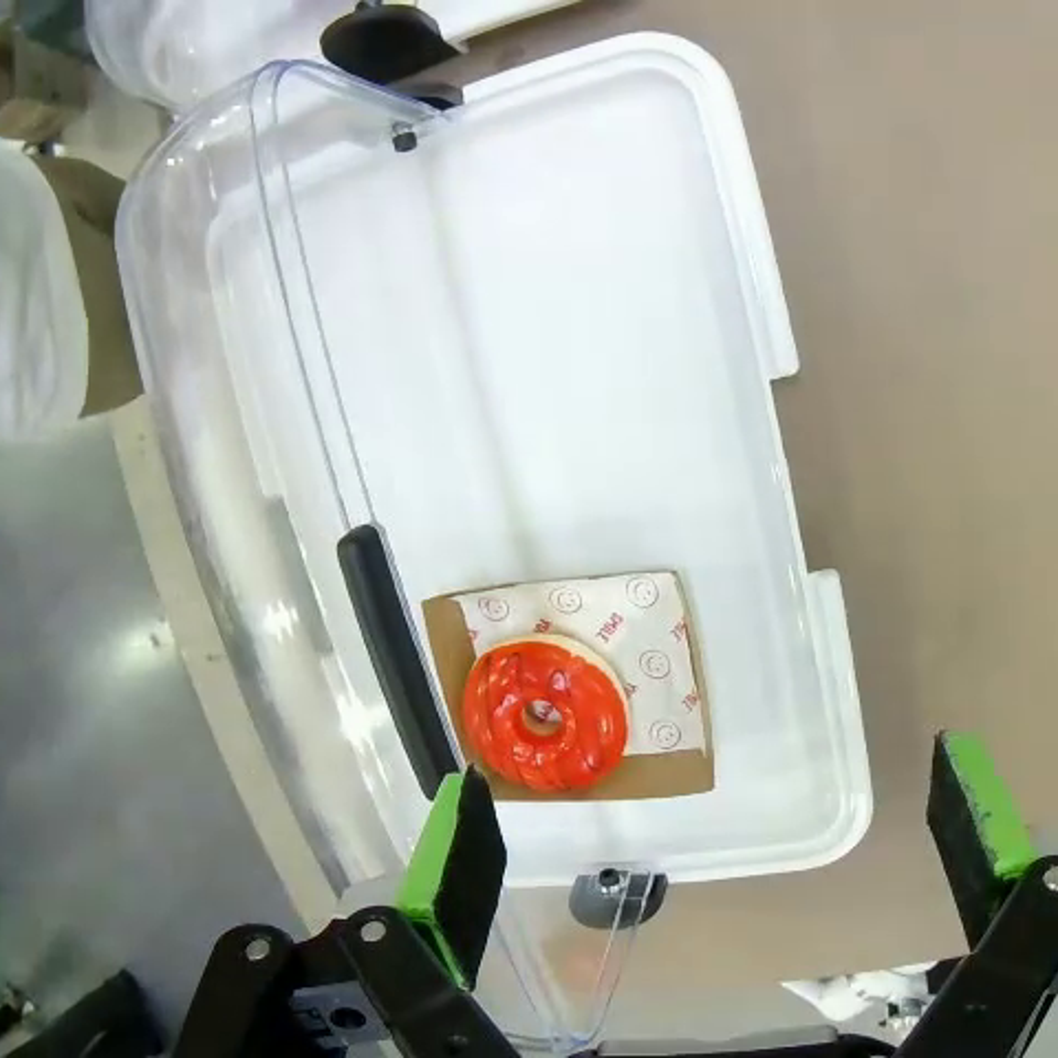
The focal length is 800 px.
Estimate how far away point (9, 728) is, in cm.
176.9
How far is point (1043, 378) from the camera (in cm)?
36.5
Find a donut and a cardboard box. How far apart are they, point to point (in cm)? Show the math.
Donut: at (545, 704), depth: about 42.1 cm
Cardboard box: at (649, 776), depth: about 43.9 cm
Offset in the image plane: about 7.2 cm
Depth offset = 43.9 - 42.1 = 1.8 cm
Total distance = sqrt(offset in the image plane^2 + depth offset^2) = sqrt(7.2^2 + 1.8^2) = 7.4 cm
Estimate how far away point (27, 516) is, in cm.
155.4
